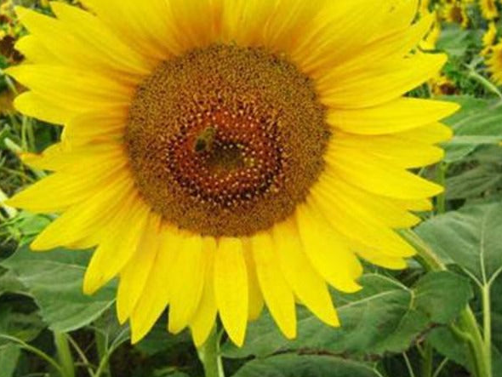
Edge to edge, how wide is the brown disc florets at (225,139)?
4.4 inches.
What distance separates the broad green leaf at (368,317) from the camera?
32.1 inches.
